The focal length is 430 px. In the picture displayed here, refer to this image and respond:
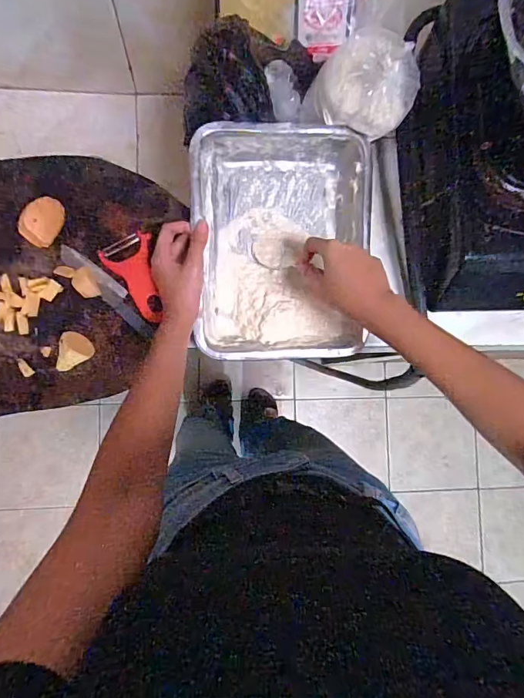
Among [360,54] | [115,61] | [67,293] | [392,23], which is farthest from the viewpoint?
[115,61]

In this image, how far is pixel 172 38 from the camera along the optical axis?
0.691 meters

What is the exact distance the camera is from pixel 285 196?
0.561 m

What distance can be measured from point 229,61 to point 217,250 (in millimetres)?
213

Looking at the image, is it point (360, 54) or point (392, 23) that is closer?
point (360, 54)

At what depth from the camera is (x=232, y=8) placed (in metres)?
0.537

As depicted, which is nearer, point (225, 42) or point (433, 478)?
point (225, 42)

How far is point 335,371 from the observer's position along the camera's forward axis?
53.83 inches

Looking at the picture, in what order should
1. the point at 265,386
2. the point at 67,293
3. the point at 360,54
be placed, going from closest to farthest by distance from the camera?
the point at 360,54, the point at 67,293, the point at 265,386

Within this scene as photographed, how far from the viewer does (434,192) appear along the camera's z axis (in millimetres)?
543

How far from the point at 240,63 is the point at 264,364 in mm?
927

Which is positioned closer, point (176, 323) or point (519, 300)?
point (176, 323)

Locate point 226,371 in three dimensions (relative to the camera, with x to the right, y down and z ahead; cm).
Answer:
(-11.0, 6.9, 131.0)

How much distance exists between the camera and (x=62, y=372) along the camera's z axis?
0.508 m

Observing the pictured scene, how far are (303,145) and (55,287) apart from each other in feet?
1.155

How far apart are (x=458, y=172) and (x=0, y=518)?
1.399 meters

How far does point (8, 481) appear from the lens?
1.249 metres

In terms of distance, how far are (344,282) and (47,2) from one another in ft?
2.157

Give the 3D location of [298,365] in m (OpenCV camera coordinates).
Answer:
(0.114, 0.051, 1.352)

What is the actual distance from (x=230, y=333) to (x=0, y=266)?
11.43 inches

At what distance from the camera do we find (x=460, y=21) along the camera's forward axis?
498 mm

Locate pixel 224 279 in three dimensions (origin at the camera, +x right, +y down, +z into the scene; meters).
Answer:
(-0.049, -0.091, 0.560)

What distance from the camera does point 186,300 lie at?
0.483 m
